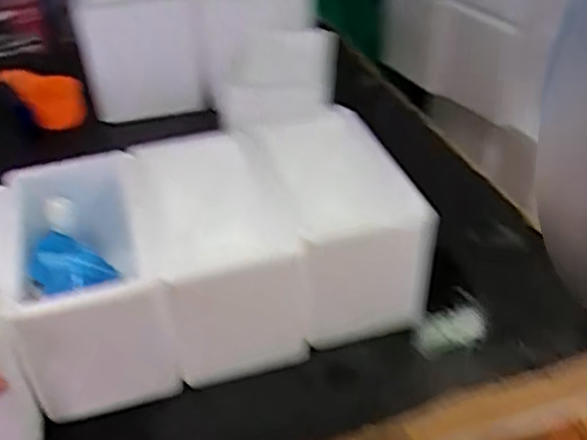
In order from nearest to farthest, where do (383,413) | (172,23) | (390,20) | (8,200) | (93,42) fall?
(383,413), (8,200), (172,23), (93,42), (390,20)

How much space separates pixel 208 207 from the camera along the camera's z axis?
2.149ft

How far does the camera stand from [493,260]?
762mm

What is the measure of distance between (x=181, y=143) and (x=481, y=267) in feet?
1.201

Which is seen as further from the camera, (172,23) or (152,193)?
(172,23)

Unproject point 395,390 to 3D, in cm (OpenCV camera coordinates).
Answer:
(9.4, 15.7, 61.1)

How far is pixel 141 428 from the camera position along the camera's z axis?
59.1 cm

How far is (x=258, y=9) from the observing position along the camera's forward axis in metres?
0.976

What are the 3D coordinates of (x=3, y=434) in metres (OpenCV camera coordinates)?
(-0.242, 0.180, 0.554)

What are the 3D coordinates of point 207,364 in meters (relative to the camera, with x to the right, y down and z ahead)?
(-0.078, 0.132, 0.605)

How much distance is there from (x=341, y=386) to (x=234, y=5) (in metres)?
0.635

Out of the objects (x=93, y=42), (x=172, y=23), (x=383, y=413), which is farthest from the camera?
(x=93, y=42)

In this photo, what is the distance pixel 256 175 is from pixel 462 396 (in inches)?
11.26

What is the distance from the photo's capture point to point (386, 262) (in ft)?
1.957

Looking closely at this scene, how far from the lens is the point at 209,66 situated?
1.051 meters

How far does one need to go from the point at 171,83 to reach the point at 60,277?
551 millimetres

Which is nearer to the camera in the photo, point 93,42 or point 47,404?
point 47,404

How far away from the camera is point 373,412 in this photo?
1.952 ft

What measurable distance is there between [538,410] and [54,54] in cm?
88.5

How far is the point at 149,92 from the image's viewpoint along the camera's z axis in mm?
1154

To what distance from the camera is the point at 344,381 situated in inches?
23.87

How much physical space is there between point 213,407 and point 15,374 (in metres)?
0.172
